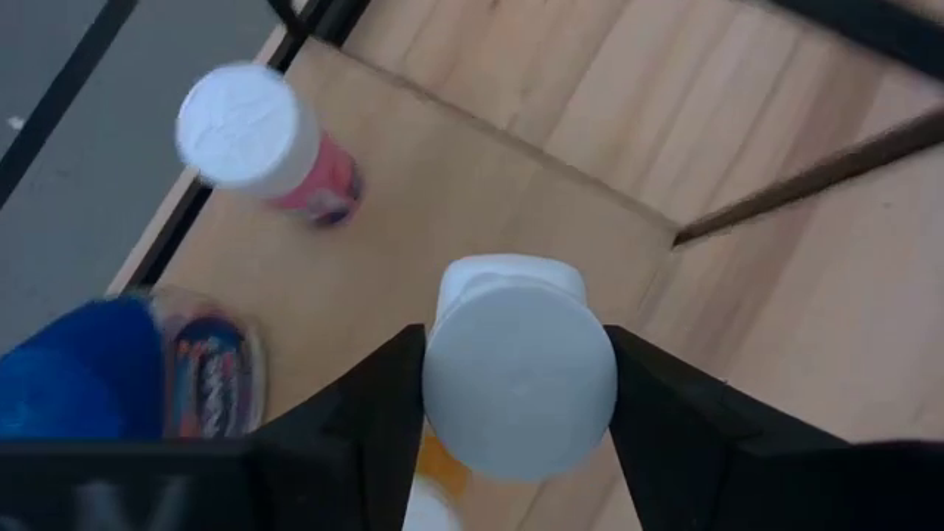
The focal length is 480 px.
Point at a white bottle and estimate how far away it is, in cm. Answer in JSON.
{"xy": [515, 362], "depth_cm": 9.2}
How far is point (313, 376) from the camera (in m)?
0.211
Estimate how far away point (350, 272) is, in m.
0.215
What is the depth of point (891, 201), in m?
0.256
